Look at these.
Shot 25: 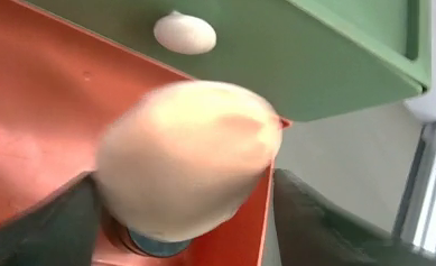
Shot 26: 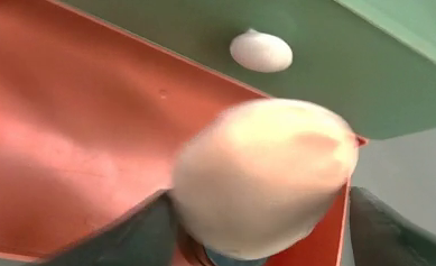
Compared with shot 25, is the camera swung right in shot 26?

No

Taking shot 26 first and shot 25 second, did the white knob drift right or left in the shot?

Left

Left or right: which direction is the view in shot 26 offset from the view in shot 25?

Left

